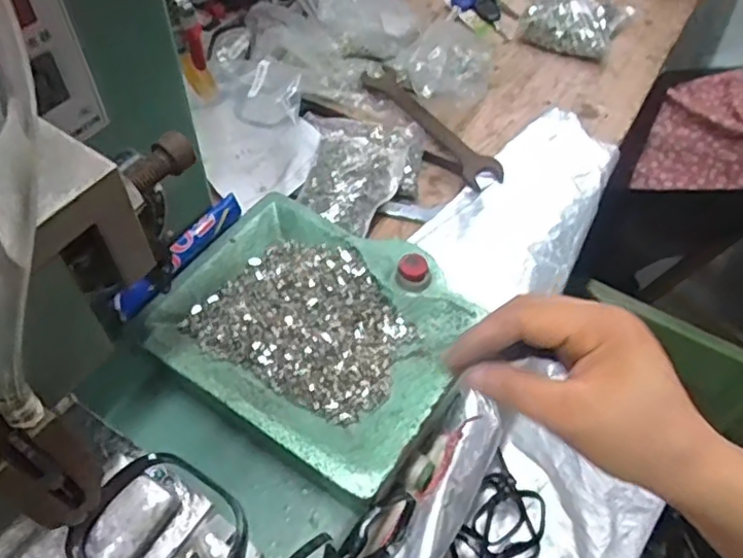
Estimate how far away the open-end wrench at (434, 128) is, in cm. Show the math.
Edges: (377, 77), (500, 182)
True span across the line of sight ≈ 17.1 cm
Span in pixels = √((500 - 377)² + (182 - 77)²) = 162 px
Focal length ≈ 640 px
Distance from the camera = focal length × true span / span in pixels = 640 × 17.1 / 162 = 67.6 cm
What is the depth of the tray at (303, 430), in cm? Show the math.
Edges: (206, 249), (432, 409)
True span across the line of sight ≈ 18.5 cm
Span in pixels = √((432 - 206)² + (409 - 249)²) = 277 px
Distance from the camera = focal length × true span / span in pixels = 640 × 18.5 / 277 = 42.7 cm
